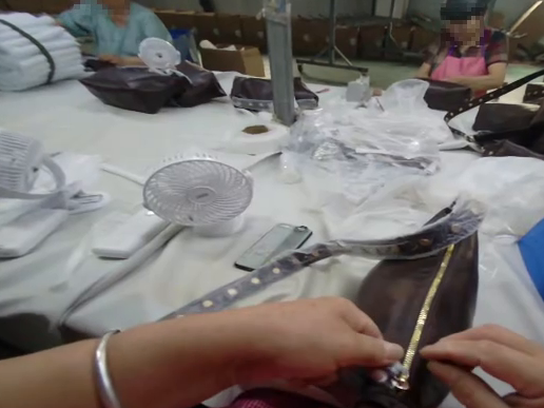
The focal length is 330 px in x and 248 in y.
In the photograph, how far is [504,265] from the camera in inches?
19.86

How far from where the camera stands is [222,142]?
114.6 cm

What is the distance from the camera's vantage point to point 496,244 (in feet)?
1.804

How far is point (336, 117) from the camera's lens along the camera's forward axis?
97.3 centimetres

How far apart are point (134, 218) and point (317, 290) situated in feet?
1.384

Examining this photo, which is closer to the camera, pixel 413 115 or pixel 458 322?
pixel 458 322

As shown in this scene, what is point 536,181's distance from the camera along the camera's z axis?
0.489 m

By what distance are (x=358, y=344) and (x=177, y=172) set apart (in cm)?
50.2

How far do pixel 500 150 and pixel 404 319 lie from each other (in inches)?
33.28

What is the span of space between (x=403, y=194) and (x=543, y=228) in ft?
1.001

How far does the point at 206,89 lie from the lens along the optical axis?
144.2 centimetres

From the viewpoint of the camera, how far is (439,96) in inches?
51.92

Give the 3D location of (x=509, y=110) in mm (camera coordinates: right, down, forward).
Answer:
(793, -426, 983)

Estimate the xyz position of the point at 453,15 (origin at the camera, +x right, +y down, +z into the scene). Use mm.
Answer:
(848, -1177, 1473)

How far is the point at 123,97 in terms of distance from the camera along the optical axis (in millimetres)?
1409

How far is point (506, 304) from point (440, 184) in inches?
15.16

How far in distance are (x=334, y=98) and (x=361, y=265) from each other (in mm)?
1278

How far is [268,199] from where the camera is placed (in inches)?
30.69

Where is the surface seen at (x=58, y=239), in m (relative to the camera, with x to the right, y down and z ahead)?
(-0.381, 0.093, 0.713)
